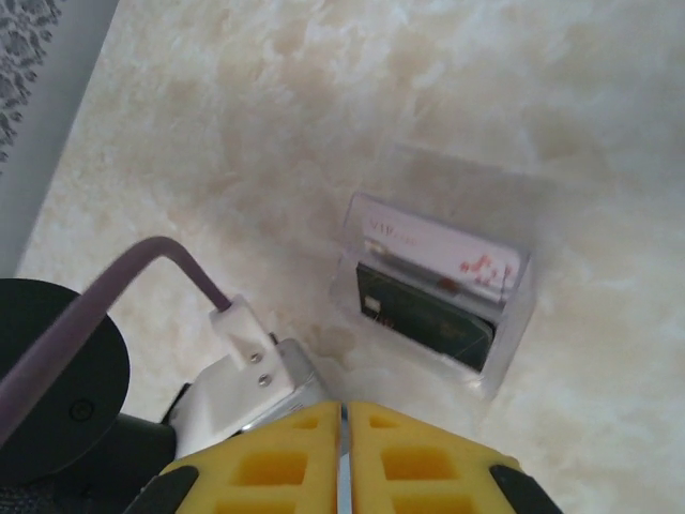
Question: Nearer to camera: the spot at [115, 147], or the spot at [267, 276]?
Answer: The spot at [267, 276].

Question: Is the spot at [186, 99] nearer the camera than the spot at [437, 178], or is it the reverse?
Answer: The spot at [437, 178].

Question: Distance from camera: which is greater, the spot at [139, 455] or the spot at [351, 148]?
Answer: The spot at [351, 148].

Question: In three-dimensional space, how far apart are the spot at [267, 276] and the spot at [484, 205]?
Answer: 7.1 in.

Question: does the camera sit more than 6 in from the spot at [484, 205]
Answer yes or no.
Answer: Yes.

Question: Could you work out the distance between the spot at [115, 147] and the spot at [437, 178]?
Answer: 16.4 in.

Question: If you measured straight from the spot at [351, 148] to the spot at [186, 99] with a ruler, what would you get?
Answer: 9.0 in.

